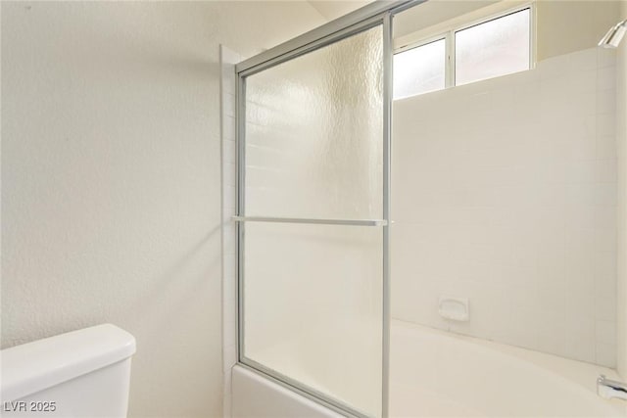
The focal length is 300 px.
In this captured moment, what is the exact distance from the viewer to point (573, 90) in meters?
1.57

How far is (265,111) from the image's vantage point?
1.39 metres

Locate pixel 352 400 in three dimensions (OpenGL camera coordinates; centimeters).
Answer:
(14, -69, -109)

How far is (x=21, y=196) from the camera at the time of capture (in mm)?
797

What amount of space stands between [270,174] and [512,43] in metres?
1.69

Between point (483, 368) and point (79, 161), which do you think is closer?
point (79, 161)

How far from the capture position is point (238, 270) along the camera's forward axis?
1.38 m

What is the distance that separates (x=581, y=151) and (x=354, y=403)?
5.41 ft

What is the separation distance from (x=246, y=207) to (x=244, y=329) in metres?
0.56

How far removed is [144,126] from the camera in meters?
1.05

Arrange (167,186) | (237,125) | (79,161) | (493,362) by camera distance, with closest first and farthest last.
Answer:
(79,161) → (167,186) → (237,125) → (493,362)

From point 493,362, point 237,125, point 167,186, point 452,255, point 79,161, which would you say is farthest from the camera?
point 452,255

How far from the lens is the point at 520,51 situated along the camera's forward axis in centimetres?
179

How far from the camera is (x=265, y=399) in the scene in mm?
1249

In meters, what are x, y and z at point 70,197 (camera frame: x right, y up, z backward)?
(-0.71, 0.03, -0.88)

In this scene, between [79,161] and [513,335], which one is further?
[513,335]

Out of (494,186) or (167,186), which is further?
(494,186)

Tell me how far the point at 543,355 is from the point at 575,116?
129 cm

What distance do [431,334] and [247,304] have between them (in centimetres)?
122

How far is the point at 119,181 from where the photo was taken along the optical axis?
0.98 m

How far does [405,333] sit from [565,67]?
176 cm

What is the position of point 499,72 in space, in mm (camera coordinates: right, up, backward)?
(1136, 833, -1854)

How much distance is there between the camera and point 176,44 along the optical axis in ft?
3.75
